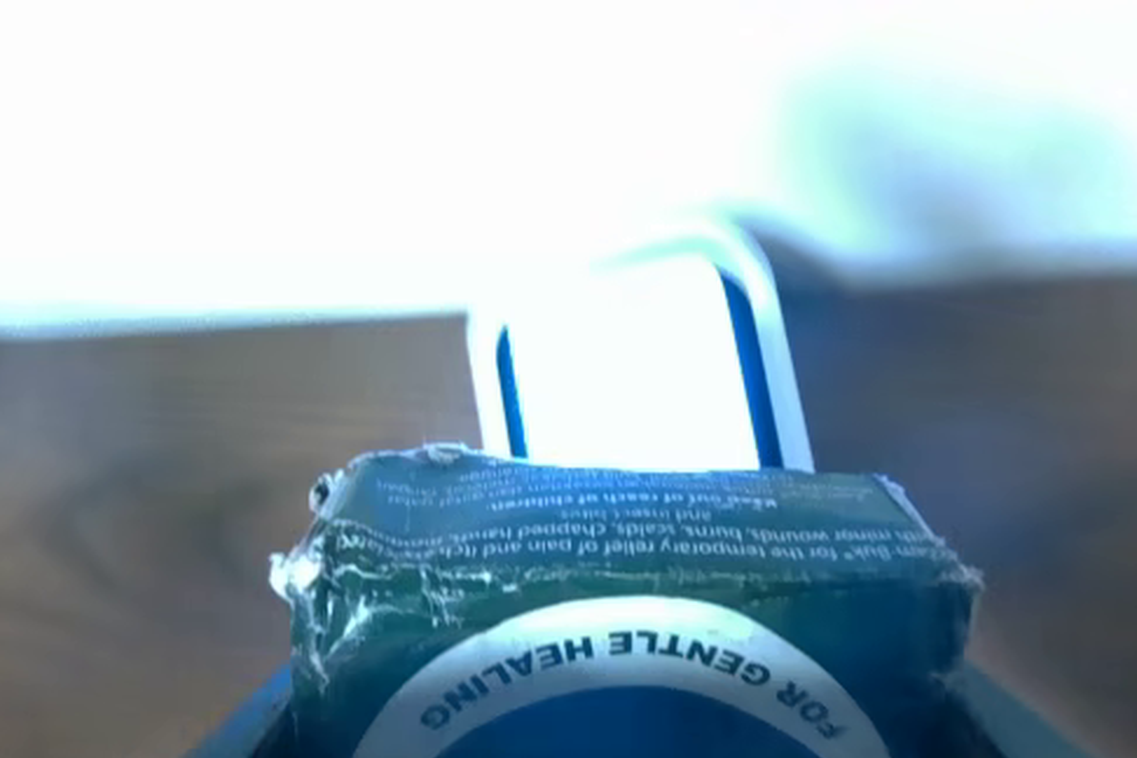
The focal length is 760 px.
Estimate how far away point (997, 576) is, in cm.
23.9
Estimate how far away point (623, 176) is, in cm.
25.0
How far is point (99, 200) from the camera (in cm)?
28.2
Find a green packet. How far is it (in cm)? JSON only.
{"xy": [628, 656], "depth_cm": 6.5}
